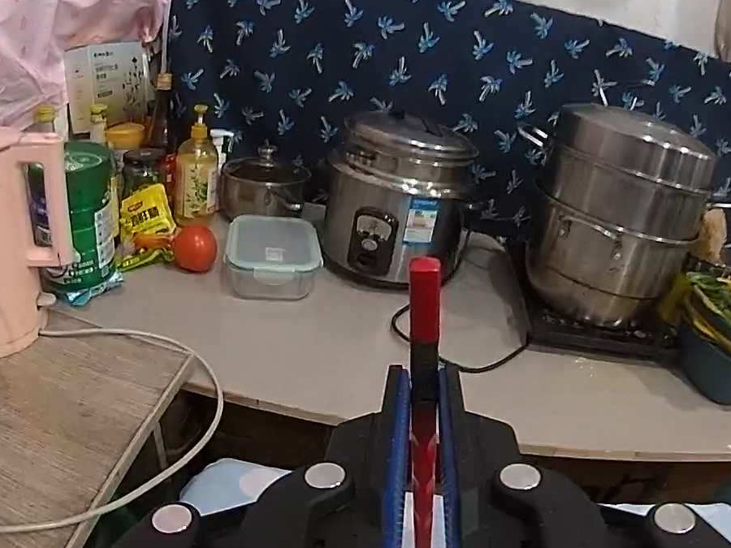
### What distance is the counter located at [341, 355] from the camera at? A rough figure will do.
Roughly 64 centimeters

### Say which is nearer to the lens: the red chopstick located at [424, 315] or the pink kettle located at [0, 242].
The red chopstick

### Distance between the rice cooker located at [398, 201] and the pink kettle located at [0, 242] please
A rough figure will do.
Roughly 55 centimeters

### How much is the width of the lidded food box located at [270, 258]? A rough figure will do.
Roughly 15 centimeters

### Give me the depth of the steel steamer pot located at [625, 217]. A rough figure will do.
Roughly 67 centimeters

